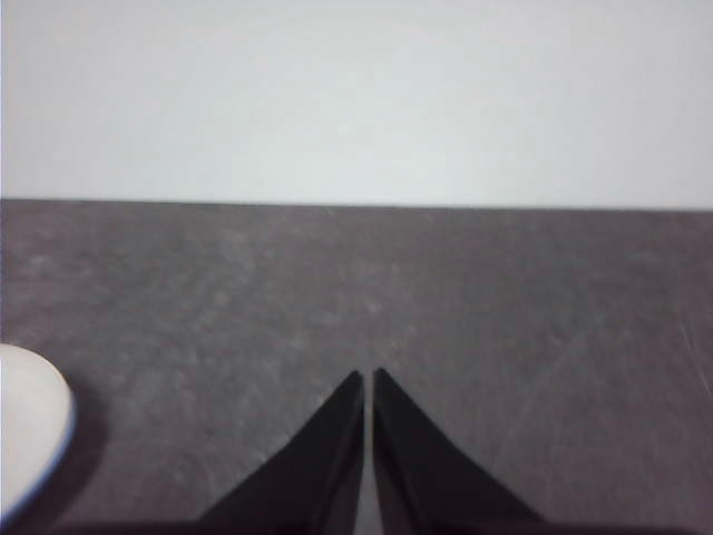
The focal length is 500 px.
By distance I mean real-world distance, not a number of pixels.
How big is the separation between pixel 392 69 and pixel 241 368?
0.418 metres

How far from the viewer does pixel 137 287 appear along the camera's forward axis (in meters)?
0.537

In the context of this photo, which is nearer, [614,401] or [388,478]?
[388,478]

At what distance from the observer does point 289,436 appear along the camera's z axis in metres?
0.347

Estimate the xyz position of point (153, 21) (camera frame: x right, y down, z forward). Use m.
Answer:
(-0.264, -0.304, 0.627)

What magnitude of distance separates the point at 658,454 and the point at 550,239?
0.333 metres

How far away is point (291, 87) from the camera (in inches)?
25.65

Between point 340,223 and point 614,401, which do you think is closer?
point 614,401

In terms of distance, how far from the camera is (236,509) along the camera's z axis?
6.9 cm

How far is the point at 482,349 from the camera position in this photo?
0.431 m

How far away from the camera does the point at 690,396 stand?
0.376 meters

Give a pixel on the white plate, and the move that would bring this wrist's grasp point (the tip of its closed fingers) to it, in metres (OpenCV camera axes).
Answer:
[26, 429], offset (-0.233, 0.083, 0.221)

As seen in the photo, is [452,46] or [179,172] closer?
[452,46]

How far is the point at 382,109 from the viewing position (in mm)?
655

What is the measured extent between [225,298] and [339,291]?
0.116 metres

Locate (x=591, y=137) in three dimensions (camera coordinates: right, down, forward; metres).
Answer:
(0.291, -0.166, 0.651)

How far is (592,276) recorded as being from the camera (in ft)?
1.764

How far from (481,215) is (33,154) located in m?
0.649
